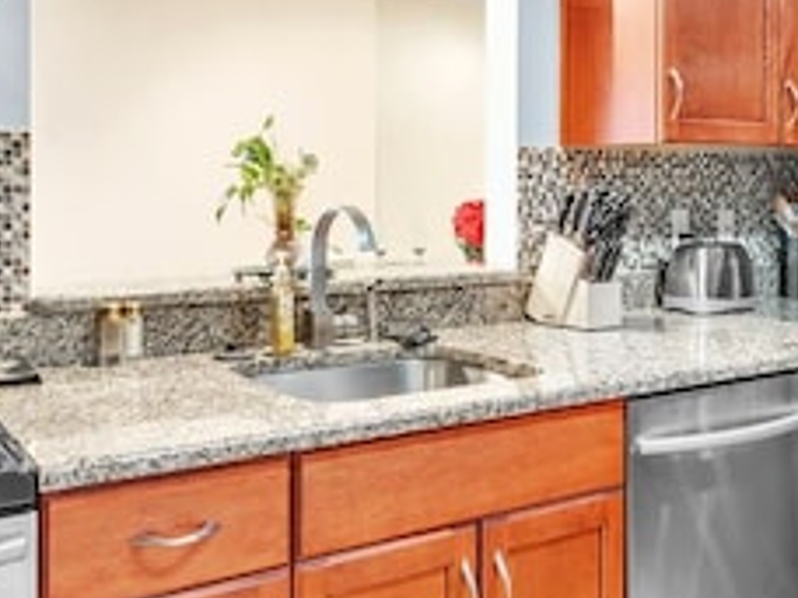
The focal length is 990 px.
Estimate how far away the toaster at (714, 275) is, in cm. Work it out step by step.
Edges: (660, 275), (756, 275)
Actual size ~ 26.3 cm
Size in pixels = 756 - 660 = 96 px
Distance from the camera = focal length * actual size / size in pixels = 990 * 26.3 / 96 = 271.2 cm
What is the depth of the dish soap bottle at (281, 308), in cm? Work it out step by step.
Edges: (282, 252), (283, 354)
Actual size ~ 22.0 cm
Size in pixels = sqrt((283 - 282)**2 + (354 - 252)**2) = 102 px
Distance from the camera = focal length * actual size / size in pixels = 990 * 22.0 / 102 = 213.5 cm
